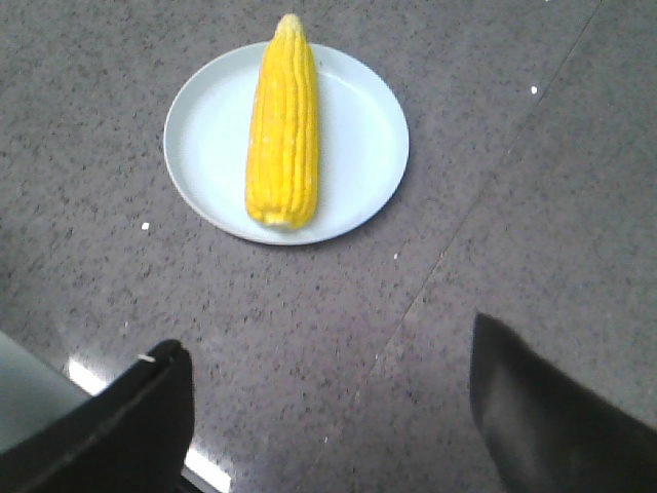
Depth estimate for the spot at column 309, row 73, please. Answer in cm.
About 37.7 cm
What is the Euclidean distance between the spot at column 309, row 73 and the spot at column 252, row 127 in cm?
About 6.1 cm
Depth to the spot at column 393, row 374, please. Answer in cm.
About 33.7 cm
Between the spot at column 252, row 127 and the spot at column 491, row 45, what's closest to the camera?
The spot at column 252, row 127
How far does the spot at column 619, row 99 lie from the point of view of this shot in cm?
About 44.2 cm
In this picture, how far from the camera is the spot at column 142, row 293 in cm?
About 34.8 cm
